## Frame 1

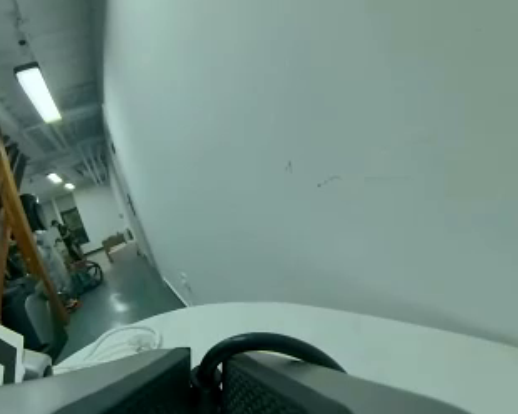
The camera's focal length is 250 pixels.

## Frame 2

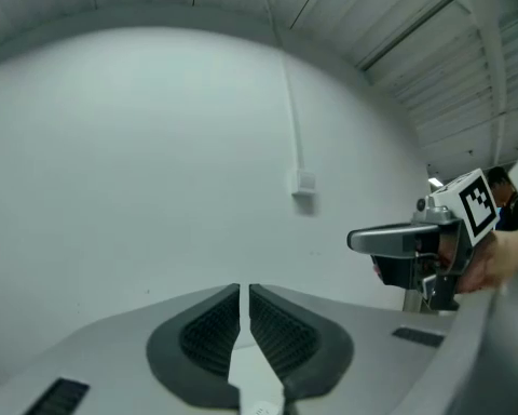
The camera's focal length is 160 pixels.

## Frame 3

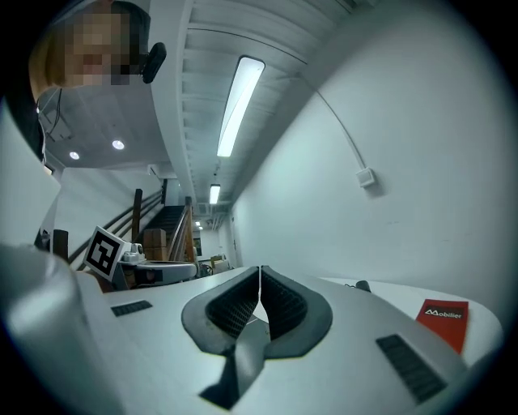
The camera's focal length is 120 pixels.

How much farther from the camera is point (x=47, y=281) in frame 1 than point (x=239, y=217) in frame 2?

1.41 m

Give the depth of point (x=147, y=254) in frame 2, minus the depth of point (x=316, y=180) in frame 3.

-0.50 m

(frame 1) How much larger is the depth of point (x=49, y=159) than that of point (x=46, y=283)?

1.11 m

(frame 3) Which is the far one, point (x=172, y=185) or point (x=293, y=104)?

point (x=172, y=185)

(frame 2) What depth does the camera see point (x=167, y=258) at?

0.41 m

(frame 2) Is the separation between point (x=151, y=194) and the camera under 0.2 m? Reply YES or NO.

NO

